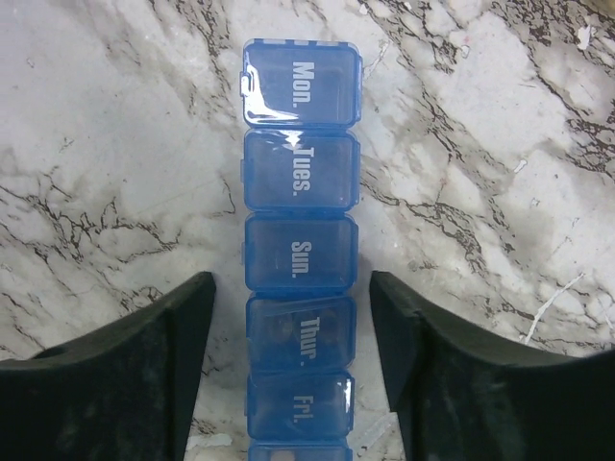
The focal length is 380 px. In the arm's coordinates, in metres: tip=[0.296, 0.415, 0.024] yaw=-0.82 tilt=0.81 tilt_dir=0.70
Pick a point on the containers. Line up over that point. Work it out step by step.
Containers: pixel (300, 250)
Spot straight below the gripper: (292, 278)
Gap right in the image ≈ 0.002 m
Gap up in the image ≈ 0.013 m
Image right, in the arm's axes = (cos(yaw), sin(yaw)) = (cos(-0.82), sin(-0.82)) = (0.682, -0.731)
Image up, in the arm's axes = (-sin(yaw), cos(yaw)) = (0.731, 0.682)
Move = gap right × image right + gap up × image up = 0.002 × (0.682, -0.731) + 0.013 × (0.731, 0.682) = (0.011, 0.007) m
New position = tip + move = (0.296, 0.415) + (0.011, 0.007) = (0.307, 0.422) m
Distance to move = √(0.011² + 0.007²) = 0.013 m
Lined up to begin with (within 0.02 m)? 0.013 < 0.02, so yes
